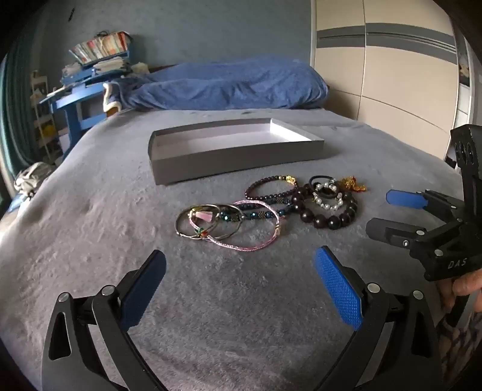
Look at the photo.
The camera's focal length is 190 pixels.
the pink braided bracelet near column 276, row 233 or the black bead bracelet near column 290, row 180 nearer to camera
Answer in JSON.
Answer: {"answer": "pink braided bracelet"}
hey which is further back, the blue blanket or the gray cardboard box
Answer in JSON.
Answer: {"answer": "blue blanket"}
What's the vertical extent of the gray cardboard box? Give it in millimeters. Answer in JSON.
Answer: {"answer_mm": 36}
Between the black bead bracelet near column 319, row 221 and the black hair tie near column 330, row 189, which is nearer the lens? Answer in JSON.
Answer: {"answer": "black bead bracelet"}
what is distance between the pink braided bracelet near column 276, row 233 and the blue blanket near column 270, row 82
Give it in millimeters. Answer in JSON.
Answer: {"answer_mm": 1106}
